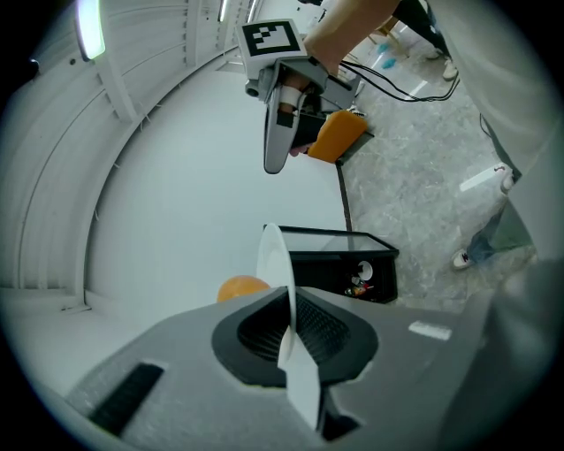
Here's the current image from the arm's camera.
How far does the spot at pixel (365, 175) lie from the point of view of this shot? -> Roughly 1.31 m
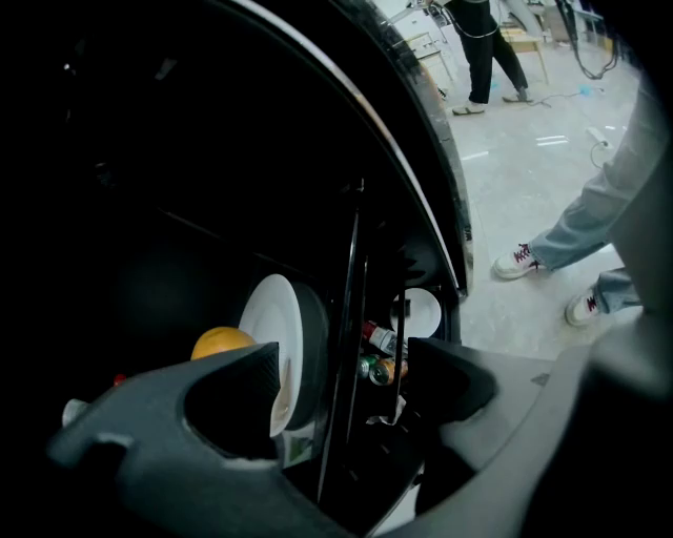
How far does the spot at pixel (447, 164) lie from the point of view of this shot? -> Roughly 0.14 m
